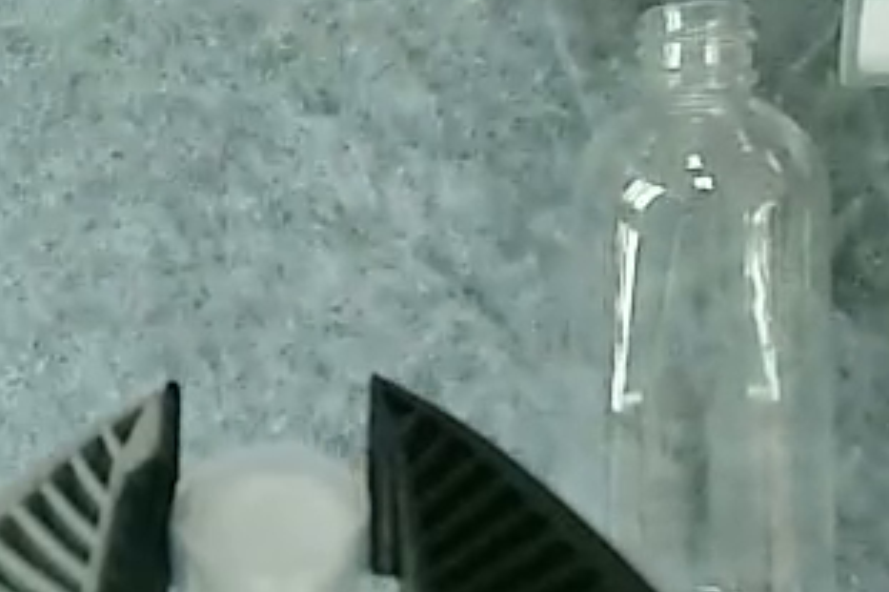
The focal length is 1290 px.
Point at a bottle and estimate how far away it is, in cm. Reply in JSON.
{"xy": [701, 310], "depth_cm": 22.7}
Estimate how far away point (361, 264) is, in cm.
24.2
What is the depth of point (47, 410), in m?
0.257
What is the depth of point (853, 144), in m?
0.224
